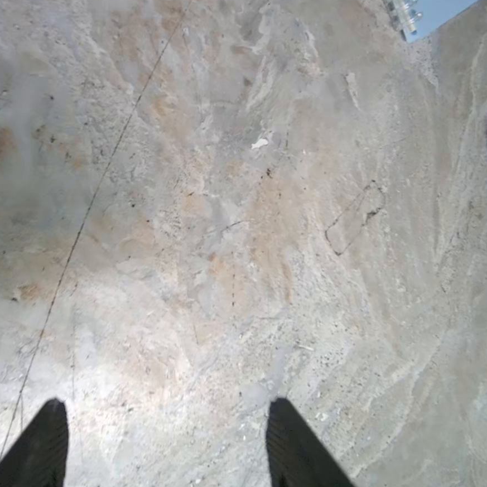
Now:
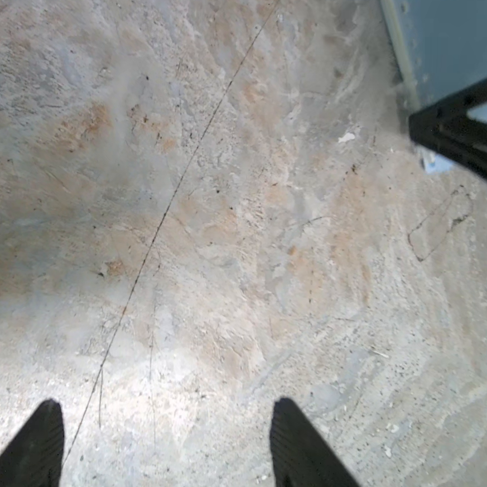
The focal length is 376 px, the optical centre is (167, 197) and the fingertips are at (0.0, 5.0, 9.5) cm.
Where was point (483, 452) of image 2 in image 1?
[409, 428]
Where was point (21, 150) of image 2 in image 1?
out of view
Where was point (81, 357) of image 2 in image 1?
out of view
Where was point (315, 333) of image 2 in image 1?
[240, 335]
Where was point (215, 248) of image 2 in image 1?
[133, 262]
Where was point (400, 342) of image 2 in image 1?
[324, 334]
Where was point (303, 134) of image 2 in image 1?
[216, 142]
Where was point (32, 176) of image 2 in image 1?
out of view
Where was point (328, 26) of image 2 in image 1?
[235, 37]
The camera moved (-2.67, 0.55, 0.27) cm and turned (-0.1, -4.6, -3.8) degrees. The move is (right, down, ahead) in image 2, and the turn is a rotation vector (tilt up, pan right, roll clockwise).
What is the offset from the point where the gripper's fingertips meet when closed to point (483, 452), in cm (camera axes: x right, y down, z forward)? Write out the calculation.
Match in image 1: (409, 428)
Lens distortion: small
Without the rotation = (409, 428) rotated by (0.1, 4.6, 3.8) degrees = (437, 457)
Disparity in x = 437 − 483 = -46 px
Pixels from centre = 437 − 167 = 270 px
Depth = (focal length × move right − pixels from centre × move ahead) ÷ disparity = (376 × (-2.67) − 270 × 0.27) ÷ (-46) = (-1003.92 − 72.9) ÷ (-46) = -1076.82 ÷ (-46) = 23.4 cm
Right of the camera ≈ 19.9 cm
Down from the camera ≈ 14.9 cm
Offset = (right, down, depth) − fingertips = (19.9, 14.9, 23.4) − (0.0, 5.0, 9.5) = (19.9, 9.9, 13.9) cm
Is that point where the fingertips would close? no
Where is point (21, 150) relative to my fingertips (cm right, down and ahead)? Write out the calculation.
Match in image 1: out of view, so can't triangulate
Estimated depth ≈ 15.7 cm
Right of the camera ≈ -6.1 cm
Down from the camera ≈ -1.8 cm
Offset = (right, down, depth) − fingertips = (-6.1, -1.8, 15.7) − (0.0, 5.0, 9.5) = (-6.1, -6.8, 6.2) cm
Is that point where the fingertips would close? no
